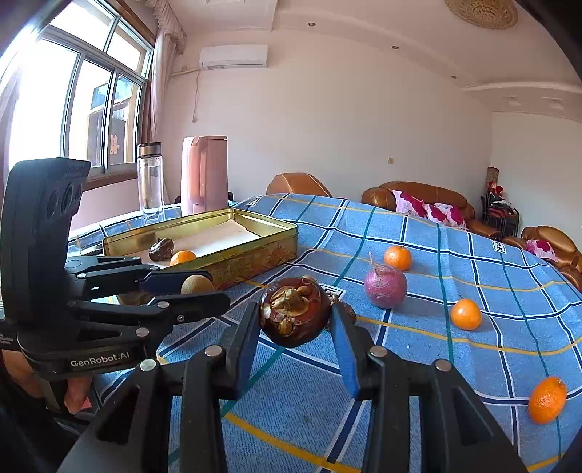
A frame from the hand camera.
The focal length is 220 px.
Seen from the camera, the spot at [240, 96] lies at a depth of 211 cm.
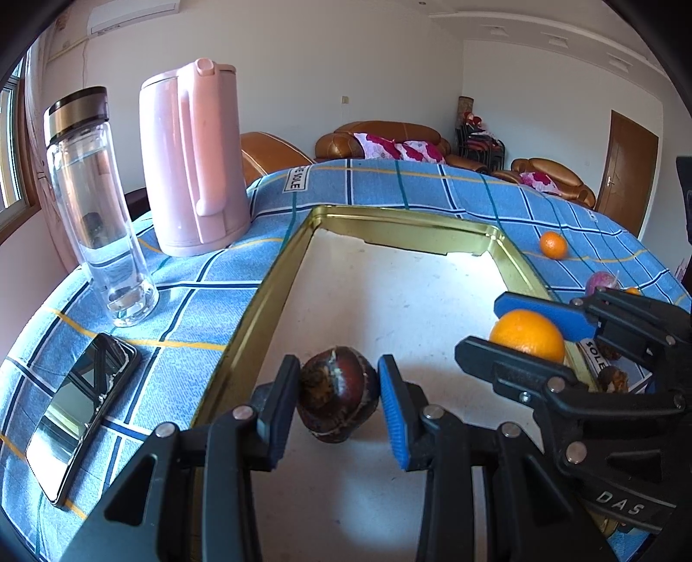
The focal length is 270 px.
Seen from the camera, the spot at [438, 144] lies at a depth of 294 cm.
